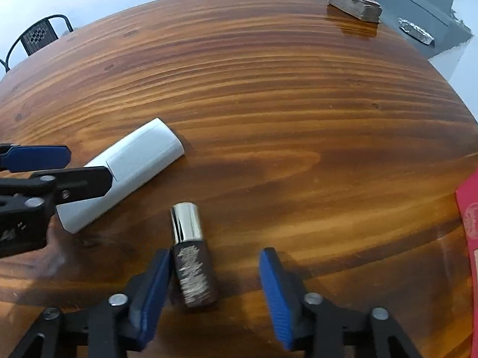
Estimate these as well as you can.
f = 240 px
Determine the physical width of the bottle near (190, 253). 18 mm
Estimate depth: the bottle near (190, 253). 116 mm
